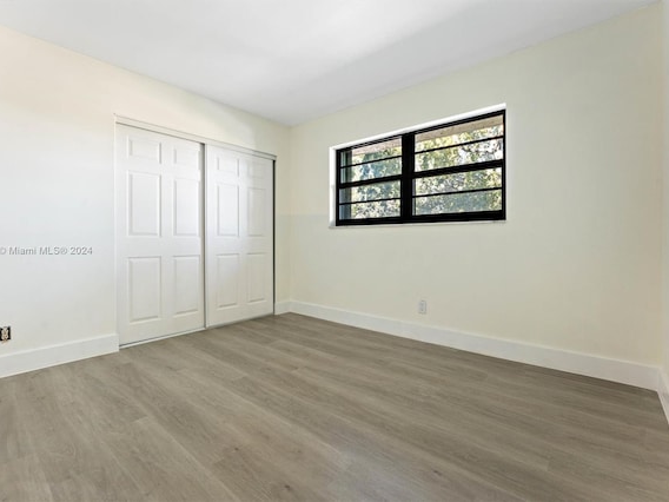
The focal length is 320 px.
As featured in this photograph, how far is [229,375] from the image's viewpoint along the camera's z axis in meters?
2.28

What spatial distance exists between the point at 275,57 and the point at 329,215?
1.82 meters

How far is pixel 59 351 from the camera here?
2.42 metres

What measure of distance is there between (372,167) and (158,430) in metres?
3.12

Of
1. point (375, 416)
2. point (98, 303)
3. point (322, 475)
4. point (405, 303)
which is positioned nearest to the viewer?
point (322, 475)

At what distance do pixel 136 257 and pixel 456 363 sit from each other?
3001 millimetres

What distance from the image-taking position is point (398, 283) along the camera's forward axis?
338cm

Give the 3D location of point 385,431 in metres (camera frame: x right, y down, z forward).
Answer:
(0.26, 0.92, 1.64)

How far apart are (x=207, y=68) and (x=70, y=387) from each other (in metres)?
2.75

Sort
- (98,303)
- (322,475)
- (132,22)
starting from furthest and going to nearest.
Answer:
(98,303), (132,22), (322,475)

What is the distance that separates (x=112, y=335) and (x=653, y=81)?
4.47m

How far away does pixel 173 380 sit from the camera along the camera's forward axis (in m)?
2.17

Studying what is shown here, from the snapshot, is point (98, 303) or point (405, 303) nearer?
point (98, 303)

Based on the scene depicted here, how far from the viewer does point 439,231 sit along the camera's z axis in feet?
10.2

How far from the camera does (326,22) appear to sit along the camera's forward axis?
89.8 inches

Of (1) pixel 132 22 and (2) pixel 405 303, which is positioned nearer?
(1) pixel 132 22

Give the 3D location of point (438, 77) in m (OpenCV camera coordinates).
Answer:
(0.97, -1.63, 3.07)

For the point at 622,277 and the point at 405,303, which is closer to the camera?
the point at 622,277

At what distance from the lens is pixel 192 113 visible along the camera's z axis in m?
3.29

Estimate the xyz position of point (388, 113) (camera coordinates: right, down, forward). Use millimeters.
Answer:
(559, -1457, 3432)

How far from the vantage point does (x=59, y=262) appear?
8.06ft

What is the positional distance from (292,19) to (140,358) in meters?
2.86

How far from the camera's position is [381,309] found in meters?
3.51
